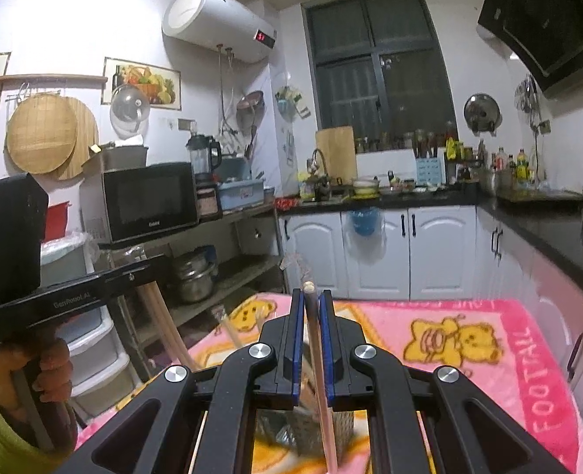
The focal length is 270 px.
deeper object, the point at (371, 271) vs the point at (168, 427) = The point at (371, 271)
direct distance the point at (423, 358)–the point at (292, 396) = 1.6 ft
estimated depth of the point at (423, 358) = 1.4 ft
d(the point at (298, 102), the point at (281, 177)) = 2.4 ft
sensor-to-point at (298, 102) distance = 7.0 ft
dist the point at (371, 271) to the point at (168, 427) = 5.5 ft
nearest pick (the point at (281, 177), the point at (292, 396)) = The point at (292, 396)
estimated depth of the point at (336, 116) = 7.2 ft
